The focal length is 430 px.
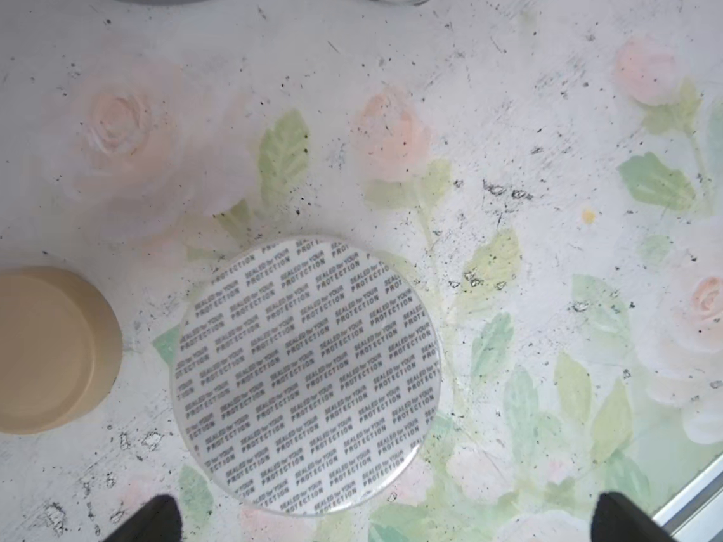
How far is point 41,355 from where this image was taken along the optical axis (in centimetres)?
23.7

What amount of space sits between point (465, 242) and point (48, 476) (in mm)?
271

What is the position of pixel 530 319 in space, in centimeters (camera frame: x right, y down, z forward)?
(10.3, 2.7, 25.0)

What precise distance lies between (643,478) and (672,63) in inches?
9.41

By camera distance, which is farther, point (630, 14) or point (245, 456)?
point (630, 14)

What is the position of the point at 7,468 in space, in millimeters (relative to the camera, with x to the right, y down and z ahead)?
(-200, 106, 257)

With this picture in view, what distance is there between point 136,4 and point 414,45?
6.04 inches

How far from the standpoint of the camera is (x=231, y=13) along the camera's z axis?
0.245m

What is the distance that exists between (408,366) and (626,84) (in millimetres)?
224

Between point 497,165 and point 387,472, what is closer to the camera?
point 387,472

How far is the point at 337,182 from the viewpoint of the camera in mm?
248

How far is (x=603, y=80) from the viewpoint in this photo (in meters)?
0.244

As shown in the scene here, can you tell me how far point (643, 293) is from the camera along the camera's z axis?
24.9 cm

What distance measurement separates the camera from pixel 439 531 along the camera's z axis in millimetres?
256

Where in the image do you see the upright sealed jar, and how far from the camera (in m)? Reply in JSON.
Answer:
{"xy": [305, 373], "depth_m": 0.134}

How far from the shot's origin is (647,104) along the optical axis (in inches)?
9.63

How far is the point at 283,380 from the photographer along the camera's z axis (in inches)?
5.28

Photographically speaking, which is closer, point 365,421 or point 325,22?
point 365,421
